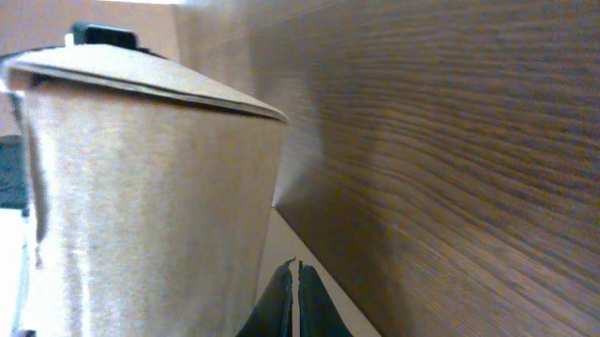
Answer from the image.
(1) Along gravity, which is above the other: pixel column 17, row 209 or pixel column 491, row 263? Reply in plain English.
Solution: It's pixel column 17, row 209.
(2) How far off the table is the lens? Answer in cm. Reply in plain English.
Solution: The camera is at 9.8 centimetres.
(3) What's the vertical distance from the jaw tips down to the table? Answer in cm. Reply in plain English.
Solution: I'd estimate 6.4 centimetres.
